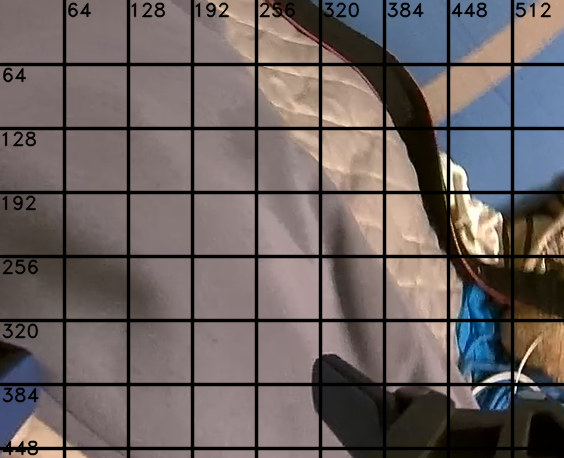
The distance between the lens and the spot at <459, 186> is 534 mm.
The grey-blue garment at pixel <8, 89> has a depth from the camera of 157 mm.
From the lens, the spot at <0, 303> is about 141 mm away.
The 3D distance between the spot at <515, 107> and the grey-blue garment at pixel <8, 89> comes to 521 mm.
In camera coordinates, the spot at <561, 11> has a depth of 501 mm.
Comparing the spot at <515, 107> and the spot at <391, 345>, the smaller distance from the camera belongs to the spot at <391, 345>.
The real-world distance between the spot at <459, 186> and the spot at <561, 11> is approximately 234 mm.
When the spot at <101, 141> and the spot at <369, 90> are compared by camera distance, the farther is the spot at <369, 90>.
